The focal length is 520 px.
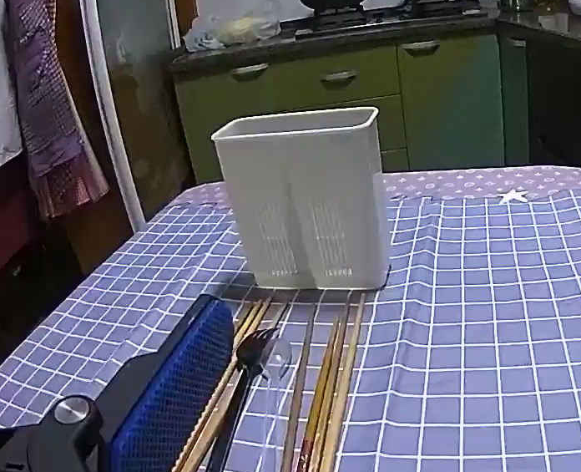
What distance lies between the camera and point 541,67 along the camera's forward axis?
1.388 meters

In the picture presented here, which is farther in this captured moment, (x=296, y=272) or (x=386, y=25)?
(x=386, y=25)

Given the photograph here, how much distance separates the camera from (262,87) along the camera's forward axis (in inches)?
74.78

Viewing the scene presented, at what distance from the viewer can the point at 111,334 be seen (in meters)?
0.496

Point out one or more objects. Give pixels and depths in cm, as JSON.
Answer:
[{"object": "blue checked cloth", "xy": [507, 360], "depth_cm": 35.1}]

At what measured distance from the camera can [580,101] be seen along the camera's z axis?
118.6 centimetres

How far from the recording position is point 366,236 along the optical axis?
1.475ft

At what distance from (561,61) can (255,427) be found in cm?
134.5

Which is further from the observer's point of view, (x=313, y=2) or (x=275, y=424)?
(x=313, y=2)

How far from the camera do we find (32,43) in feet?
4.074

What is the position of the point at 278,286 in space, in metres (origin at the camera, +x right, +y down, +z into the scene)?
(-0.013, 0.049, 0.511)

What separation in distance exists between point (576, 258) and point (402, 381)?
0.720 feet

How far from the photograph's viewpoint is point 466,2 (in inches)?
83.75

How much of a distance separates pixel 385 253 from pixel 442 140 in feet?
5.322

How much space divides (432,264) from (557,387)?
0.650ft

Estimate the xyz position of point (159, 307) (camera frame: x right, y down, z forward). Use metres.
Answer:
(-0.139, 0.076, 0.521)

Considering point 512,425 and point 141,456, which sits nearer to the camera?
point 141,456

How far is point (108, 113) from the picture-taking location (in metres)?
1.391
